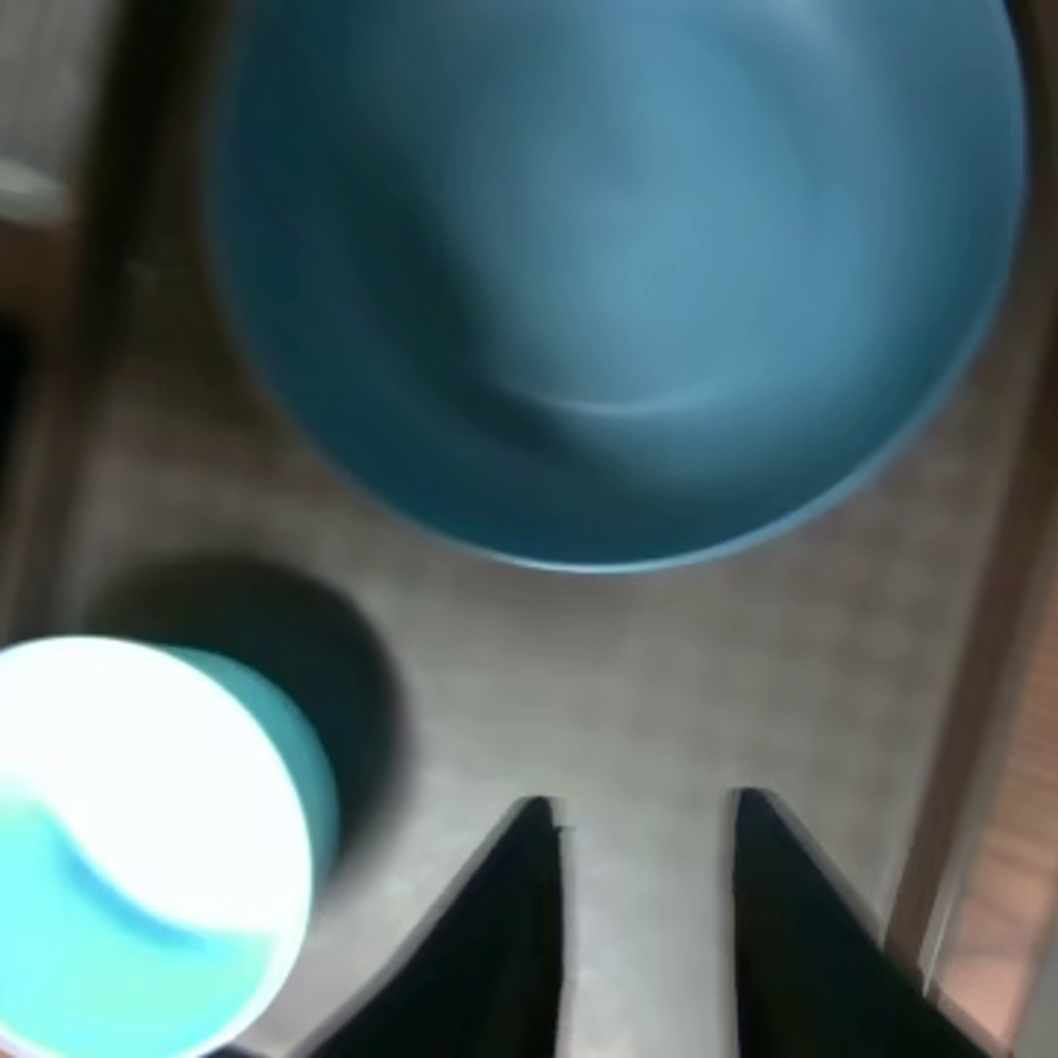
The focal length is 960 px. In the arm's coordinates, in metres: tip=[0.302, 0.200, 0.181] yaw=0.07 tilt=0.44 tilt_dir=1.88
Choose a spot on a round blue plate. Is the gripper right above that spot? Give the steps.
Round blue plate: pixel (615, 224)
Spot straight below the gripper: (695, 642)
Gap right in the image ≈ -0.025 m
Gap up in the image ≈ 0.122 m
Image right, in the arm's axes = (cos(yaw), sin(yaw)) = (cos(0.07), sin(0.07)) = (0.998, 0.070)
Image up, in the arm's axes = (-sin(yaw), cos(yaw)) = (-0.070, 0.998)
Move = gap right * image right + gap up * image up = -0.025 * (0.998, 0.070) + 0.122 * (-0.070, 0.998) = (-0.033, 0.120) m
Goal = tip + move = (0.302, 0.200) + (-0.033, 0.120) = (0.269, 0.320) m
Length of the move = sqrt((-0.033)^2 + 0.120^2) = 0.124 m
Lined up (within 0.02 m)? 0.124 >= 0.02, so no
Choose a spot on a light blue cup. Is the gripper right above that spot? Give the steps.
Light blue cup: pixel (107, 850)
Spot straight below the gripper: (695, 642)
Gap right in the image ≈ -0.187 m
Gap up in the image ≈ -0.072 m
Image right, in the arm's axes = (cos(yaw), sin(yaw)) = (cos(0.07), sin(0.07)) = (0.998, 0.070)
Image up, in the arm's axes = (-sin(yaw), cos(yaw)) = (-0.070, 0.998)
Move = gap right * image right + gap up * image up = -0.187 * (0.998, 0.070) + (-0.072) * (-0.070, 0.998) = (-0.182, -0.085) m
Goal = tip + move = (0.302, 0.200) + (-0.182, -0.085) = (0.120, 0.115) m
Length of the move = sqrt((-0.182)^2 + (-0.085)^2) = 0.201 m
Lined up (within 0.02 m)? 0.201 >= 0.02, so no
